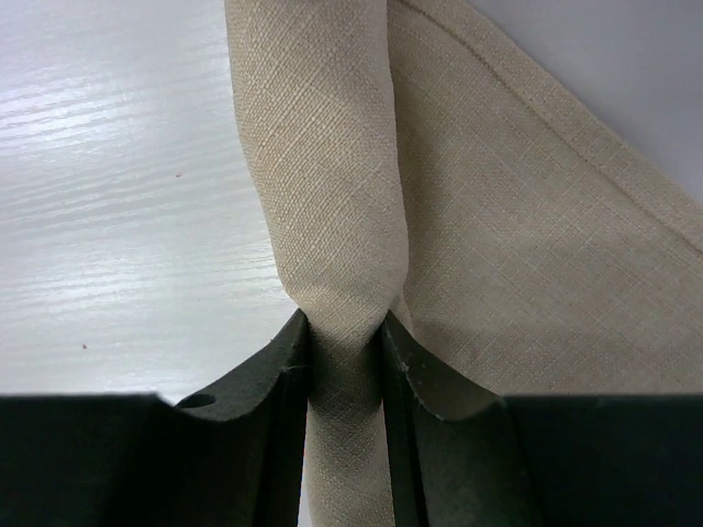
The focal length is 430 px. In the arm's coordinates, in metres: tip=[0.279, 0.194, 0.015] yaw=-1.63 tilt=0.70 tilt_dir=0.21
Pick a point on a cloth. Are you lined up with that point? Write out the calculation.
Cloth: pixel (441, 187)
Going straight down, the gripper lands at: (343, 324)
Gap right in the picture ≈ 0.031 m
Gap up in the picture ≈ 0.047 m
Picture right, in the arm's axes = (cos(yaw), sin(yaw)) = (cos(-1.63), sin(-1.63)) = (-0.059, -0.998)
Picture up, in the arm's axes = (-sin(yaw), cos(yaw)) = (0.998, -0.059)
Move = gap right × picture right + gap up × picture up = 0.031 × (-0.059, -0.998) + 0.047 × (0.998, -0.059) = (0.045, -0.034) m
Goal = tip + move = (0.279, 0.194) + (0.045, -0.034) = (0.324, 0.160) m
Distance to move = √(0.045² + (-0.034)²) = 0.056 m
Lined up (within 0.02 m)? 0.056 ≥ 0.02, so no
